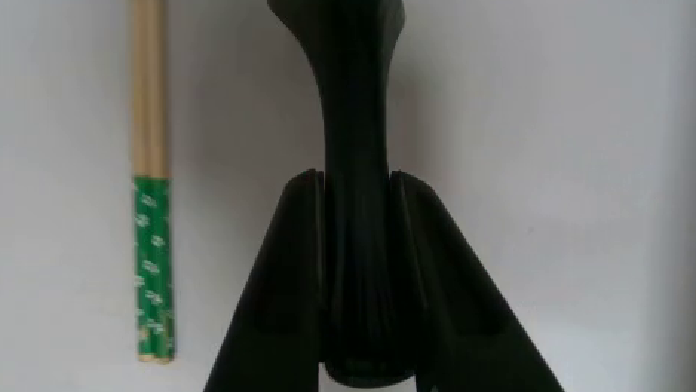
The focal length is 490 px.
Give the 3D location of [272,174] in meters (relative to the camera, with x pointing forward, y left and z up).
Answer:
(0.199, 0.031, 0.009)

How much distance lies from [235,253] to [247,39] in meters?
0.087

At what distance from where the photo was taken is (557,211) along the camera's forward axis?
20.3 centimetres

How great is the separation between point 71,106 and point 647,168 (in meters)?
0.235

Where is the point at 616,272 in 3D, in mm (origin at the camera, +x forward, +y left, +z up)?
(205, -109, -31)

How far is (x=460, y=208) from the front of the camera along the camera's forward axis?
0.202 metres

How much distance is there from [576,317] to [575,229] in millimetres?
36

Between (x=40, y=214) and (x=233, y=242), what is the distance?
8.2 centimetres

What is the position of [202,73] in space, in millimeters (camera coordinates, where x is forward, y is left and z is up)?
(196, 60, 50)

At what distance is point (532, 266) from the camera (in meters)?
0.204

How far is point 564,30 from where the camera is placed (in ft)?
0.648

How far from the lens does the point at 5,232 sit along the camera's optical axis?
19.6 cm

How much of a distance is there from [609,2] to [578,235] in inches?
3.64

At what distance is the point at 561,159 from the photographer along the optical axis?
202 millimetres

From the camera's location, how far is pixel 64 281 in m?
0.198

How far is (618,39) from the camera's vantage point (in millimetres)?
198

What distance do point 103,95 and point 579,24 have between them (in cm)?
19.3

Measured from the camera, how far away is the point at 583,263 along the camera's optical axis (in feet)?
0.670
